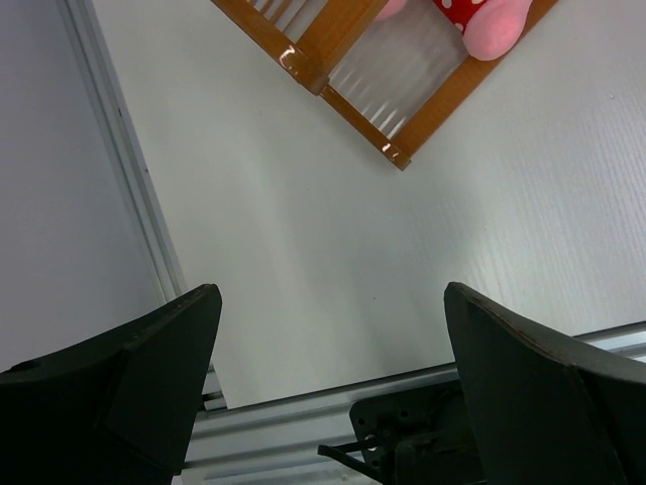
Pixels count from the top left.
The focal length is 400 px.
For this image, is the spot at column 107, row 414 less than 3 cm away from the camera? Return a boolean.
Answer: false
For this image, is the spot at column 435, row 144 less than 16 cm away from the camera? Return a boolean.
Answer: false
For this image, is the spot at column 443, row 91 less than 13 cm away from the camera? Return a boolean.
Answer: false
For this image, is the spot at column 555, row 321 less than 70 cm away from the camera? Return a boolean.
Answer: true
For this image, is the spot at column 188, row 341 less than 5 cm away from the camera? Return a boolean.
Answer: false
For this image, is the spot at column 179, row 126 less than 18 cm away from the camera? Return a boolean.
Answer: false
